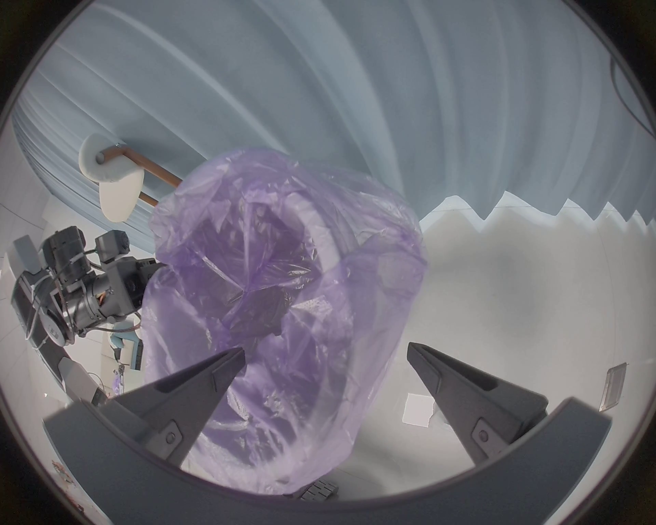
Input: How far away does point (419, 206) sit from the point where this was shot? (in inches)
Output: 16.8 inches
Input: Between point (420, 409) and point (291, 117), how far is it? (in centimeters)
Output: 68.6 centimeters
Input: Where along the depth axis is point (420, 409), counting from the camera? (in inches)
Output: 12.3 inches
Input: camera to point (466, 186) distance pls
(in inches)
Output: 14.5 inches
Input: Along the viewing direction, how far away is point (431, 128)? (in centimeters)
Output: 26.7 centimeters
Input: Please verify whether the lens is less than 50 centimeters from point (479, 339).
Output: Yes
